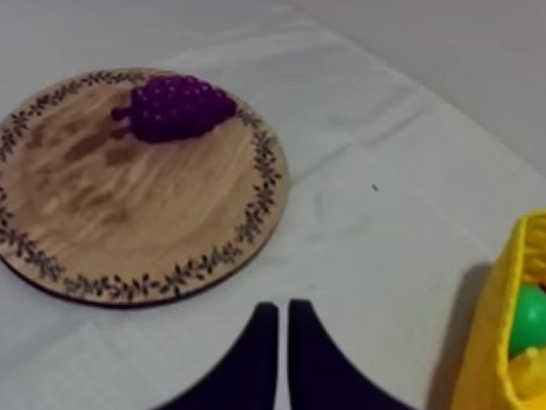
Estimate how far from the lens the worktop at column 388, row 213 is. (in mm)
Maybe 458 mm.
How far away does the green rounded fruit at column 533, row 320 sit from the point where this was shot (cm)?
Maybe 33.5 cm.
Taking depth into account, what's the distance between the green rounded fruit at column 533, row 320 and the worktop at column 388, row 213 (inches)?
About 7.2 in apart.
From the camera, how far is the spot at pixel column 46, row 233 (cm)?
That's 35.7 cm.
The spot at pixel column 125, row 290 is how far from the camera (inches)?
13.2 in or so.
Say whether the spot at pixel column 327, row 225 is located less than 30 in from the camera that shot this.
Yes.
